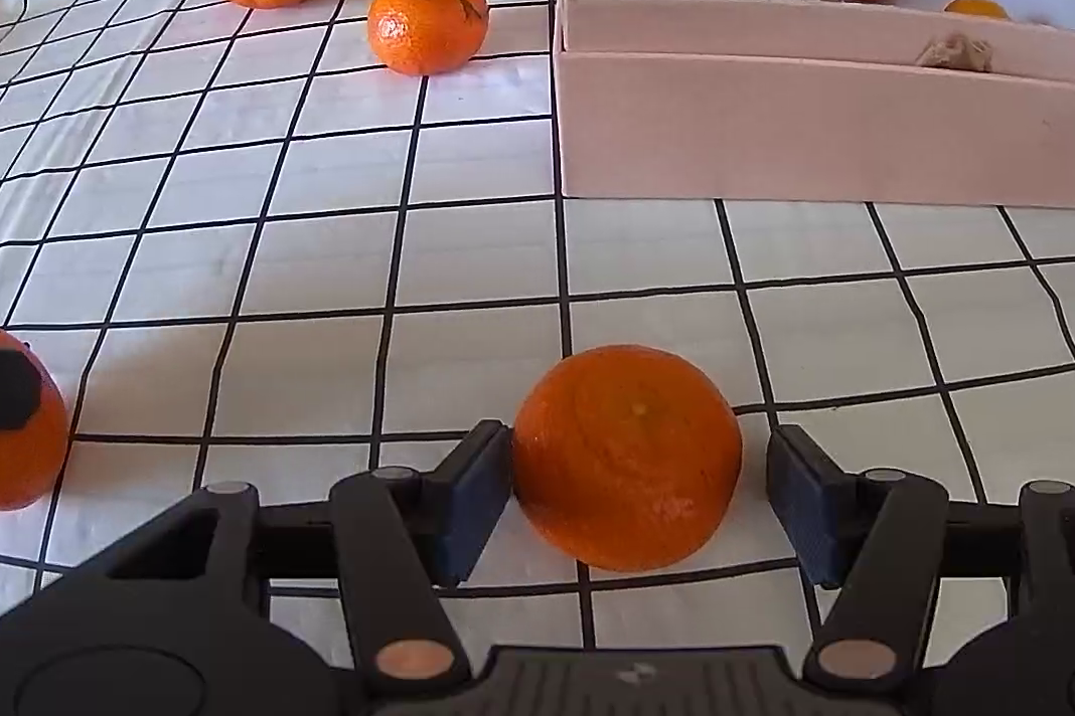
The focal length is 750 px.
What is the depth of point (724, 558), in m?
0.152
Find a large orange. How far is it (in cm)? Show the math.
Location: (625, 435)
Edge pixels: (514, 458), (740, 458)
Apparent size = 740 - 514 = 226 px
Actual size ≈ 3.8 cm
Depth = focal length * actual size / apparent size = 750 * 3.8 / 226 = 12.6 cm
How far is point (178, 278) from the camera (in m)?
0.199
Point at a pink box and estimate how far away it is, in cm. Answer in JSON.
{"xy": [792, 91], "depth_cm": 19.3}
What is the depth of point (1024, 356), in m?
0.188
